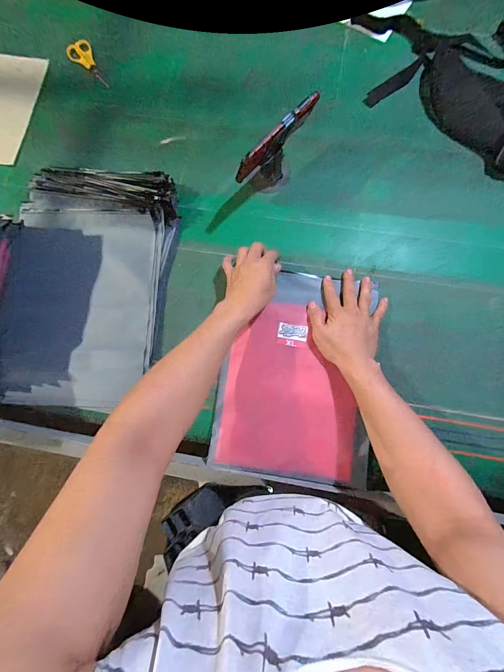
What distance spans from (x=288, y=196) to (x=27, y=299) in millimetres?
539

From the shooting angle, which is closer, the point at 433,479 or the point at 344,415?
the point at 433,479

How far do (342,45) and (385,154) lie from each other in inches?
10.46

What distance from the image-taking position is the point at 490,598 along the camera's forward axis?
9.68 inches

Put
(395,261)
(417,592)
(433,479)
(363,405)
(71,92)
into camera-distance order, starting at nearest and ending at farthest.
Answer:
(417,592) → (433,479) → (363,405) → (395,261) → (71,92)

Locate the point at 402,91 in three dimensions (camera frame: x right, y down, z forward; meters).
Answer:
(0.294, -0.475, 0.596)

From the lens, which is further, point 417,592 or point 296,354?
point 296,354

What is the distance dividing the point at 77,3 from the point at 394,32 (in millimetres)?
658

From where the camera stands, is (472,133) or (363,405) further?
(472,133)

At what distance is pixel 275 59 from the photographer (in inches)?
25.24

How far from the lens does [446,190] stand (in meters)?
0.570

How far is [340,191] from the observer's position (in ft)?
1.906

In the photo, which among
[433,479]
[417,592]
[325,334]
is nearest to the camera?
[417,592]

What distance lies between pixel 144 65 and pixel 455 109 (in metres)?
0.622

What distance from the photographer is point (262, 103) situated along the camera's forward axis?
627 mm

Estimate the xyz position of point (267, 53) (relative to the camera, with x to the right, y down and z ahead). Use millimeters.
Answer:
(33, -593, 643)

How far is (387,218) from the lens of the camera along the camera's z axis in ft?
1.844

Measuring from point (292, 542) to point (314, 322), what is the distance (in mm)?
308

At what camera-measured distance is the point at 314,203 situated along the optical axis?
581 millimetres

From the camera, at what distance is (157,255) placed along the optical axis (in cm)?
55.4

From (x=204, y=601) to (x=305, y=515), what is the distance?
0.561 feet

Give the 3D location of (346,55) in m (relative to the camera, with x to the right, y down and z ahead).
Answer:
(0.192, -0.571, 0.623)

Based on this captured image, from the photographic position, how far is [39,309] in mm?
607
